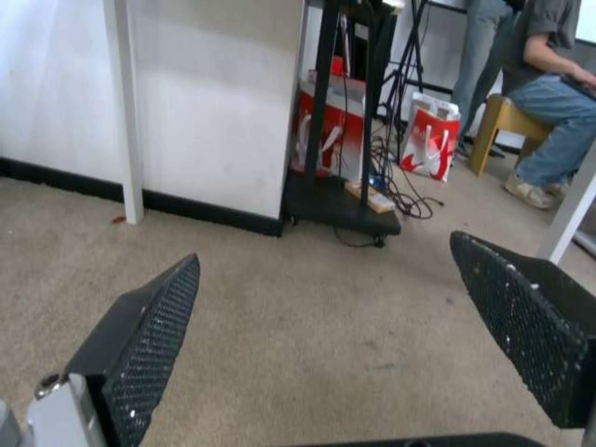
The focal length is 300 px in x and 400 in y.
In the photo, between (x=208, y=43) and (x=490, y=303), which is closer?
(x=490, y=303)

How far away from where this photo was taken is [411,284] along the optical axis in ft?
3.06

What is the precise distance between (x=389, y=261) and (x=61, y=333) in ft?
2.89

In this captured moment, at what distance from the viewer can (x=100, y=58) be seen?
81.8 centimetres

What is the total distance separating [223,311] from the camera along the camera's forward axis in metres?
0.70

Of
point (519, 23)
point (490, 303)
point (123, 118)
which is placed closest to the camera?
point (490, 303)

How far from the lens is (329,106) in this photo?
3.289 feet

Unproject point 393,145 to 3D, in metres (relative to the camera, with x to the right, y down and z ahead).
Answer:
(0.675, -0.441, 2.127)

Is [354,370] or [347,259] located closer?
[354,370]

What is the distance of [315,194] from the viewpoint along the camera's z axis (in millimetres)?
1089

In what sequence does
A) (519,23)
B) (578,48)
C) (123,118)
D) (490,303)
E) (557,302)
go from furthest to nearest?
(578,48) > (519,23) > (123,118) > (490,303) > (557,302)

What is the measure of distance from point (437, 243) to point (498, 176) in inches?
52.25

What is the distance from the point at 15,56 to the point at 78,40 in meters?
0.19

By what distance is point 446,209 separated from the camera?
1.45 meters

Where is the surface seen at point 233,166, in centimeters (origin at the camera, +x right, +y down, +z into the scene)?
(-19.3, -14.2, 91.0)

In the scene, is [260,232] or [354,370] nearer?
[354,370]

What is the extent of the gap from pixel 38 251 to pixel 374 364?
0.83 m

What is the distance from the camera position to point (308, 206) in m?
1.02

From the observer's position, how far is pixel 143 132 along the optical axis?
88.4cm

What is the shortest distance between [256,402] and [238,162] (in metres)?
0.54

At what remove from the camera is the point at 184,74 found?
0.82m

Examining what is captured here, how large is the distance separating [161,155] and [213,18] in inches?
13.25

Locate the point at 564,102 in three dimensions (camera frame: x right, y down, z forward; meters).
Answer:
(1.464, -0.521, 1.639)
